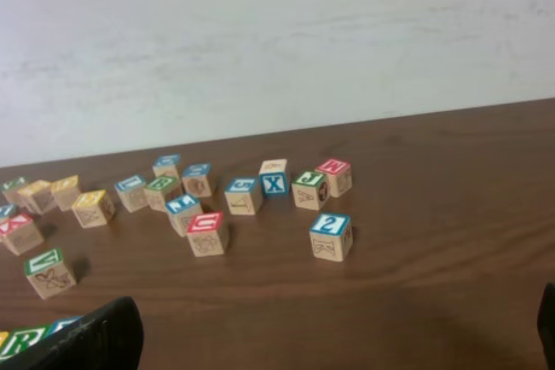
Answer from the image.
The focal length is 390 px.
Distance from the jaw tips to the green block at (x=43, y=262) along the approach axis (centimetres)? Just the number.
21.8
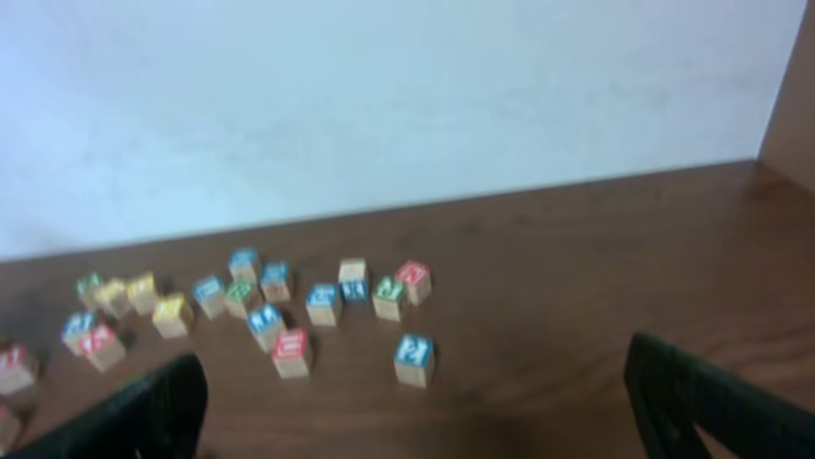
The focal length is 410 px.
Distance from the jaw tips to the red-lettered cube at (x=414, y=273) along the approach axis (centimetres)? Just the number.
33.4
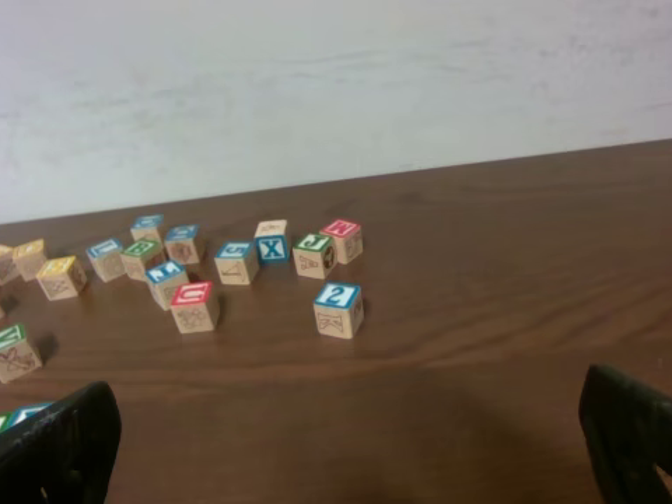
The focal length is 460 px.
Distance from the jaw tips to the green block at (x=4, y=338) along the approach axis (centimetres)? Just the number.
22.1
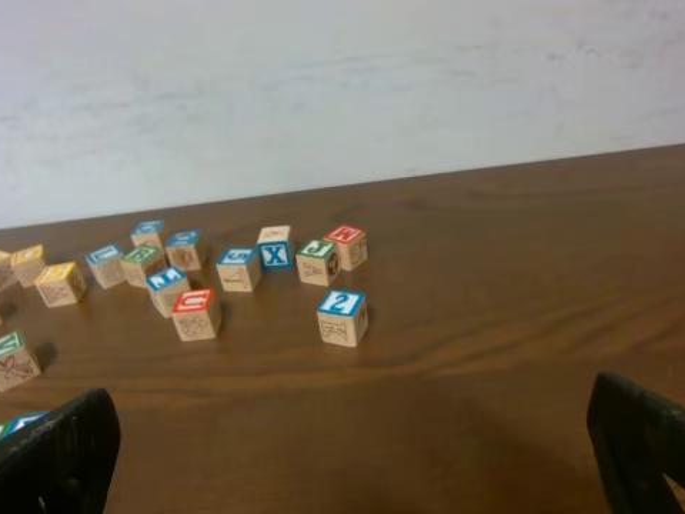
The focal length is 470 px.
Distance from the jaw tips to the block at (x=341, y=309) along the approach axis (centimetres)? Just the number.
22.4
